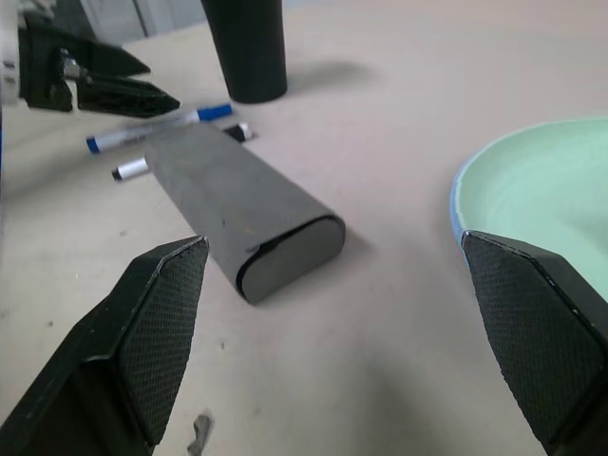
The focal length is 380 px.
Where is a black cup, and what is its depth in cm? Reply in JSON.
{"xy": [245, 26], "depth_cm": 32.6}
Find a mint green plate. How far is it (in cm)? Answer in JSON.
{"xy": [535, 187], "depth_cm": 21.1}
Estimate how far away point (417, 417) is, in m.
0.132
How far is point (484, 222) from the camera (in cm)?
19.0
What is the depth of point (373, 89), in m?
0.368
